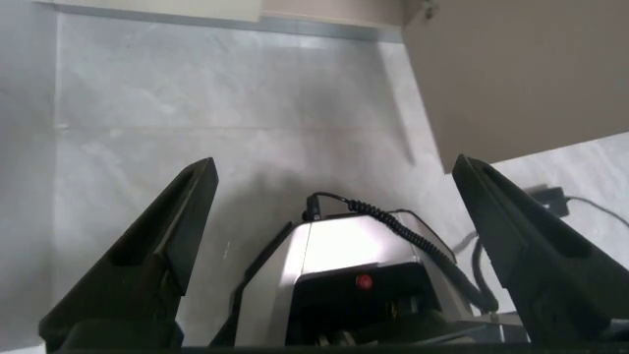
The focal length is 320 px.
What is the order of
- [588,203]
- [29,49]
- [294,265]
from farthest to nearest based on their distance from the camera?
[588,203] > [29,49] > [294,265]

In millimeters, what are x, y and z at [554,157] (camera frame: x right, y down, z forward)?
(798, -76, 1030)

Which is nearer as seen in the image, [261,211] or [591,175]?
[261,211]

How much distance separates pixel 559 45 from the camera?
491mm

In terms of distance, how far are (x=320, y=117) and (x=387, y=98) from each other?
21.4 centimetres

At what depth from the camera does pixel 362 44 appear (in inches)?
35.93

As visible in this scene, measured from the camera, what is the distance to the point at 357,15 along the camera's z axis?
2.464ft

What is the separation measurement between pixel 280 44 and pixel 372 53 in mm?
270

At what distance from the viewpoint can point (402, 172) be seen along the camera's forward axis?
0.89 meters

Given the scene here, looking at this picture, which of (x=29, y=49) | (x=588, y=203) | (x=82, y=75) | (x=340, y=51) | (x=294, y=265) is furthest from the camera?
(x=588, y=203)

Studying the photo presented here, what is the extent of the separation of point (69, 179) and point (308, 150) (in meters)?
0.53

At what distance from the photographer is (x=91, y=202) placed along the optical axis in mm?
673

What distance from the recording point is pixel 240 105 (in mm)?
798

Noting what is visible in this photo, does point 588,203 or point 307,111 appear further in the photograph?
point 588,203

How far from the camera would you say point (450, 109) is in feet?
2.39

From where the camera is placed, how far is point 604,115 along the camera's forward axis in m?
0.45

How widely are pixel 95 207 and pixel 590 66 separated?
3.016ft

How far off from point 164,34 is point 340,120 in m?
0.48

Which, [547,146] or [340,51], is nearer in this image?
[547,146]

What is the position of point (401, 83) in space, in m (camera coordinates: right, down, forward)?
(0.264, -0.287, 0.934)

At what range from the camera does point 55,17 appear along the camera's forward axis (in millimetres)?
668

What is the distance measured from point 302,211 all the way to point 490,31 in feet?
1.81

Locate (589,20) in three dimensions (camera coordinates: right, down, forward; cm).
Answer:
(39.7, -22.9, 44.8)
